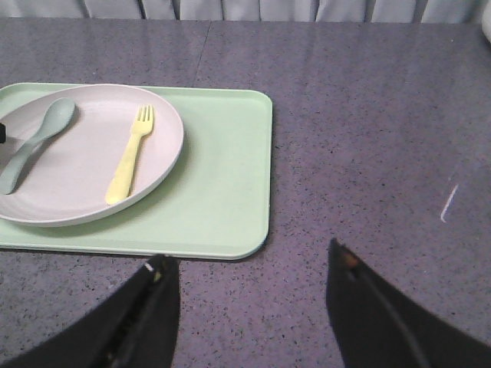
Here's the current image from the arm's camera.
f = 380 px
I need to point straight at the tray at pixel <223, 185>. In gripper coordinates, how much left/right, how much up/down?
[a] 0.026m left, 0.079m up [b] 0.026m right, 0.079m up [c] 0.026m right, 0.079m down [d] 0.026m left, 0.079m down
d

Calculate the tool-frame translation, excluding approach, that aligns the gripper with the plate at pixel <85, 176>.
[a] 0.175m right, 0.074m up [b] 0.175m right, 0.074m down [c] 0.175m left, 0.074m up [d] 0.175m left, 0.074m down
d

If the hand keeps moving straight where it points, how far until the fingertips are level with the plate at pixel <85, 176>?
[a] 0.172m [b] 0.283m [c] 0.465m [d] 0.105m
b

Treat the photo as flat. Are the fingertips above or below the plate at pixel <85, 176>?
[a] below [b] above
a

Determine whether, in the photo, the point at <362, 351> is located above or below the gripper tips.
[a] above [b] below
b

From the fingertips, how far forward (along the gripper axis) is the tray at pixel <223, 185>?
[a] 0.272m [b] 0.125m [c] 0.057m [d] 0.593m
a

